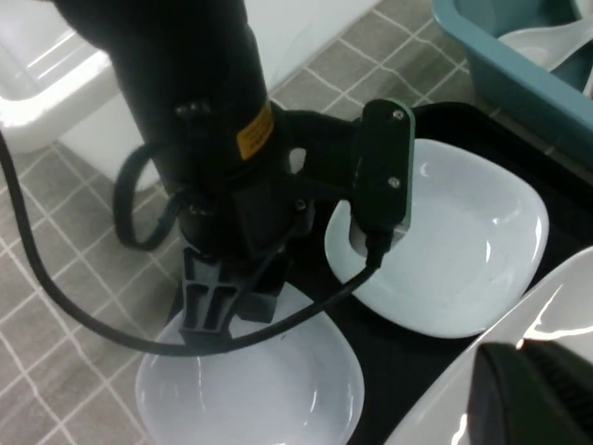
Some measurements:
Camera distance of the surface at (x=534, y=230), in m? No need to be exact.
around 0.36 m
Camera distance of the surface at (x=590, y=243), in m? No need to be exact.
around 0.38 m
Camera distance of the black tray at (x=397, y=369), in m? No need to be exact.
around 0.36 m
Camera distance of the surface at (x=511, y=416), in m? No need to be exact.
around 0.08 m
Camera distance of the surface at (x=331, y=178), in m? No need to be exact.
around 0.29 m
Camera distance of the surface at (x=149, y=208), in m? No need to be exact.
around 0.45 m
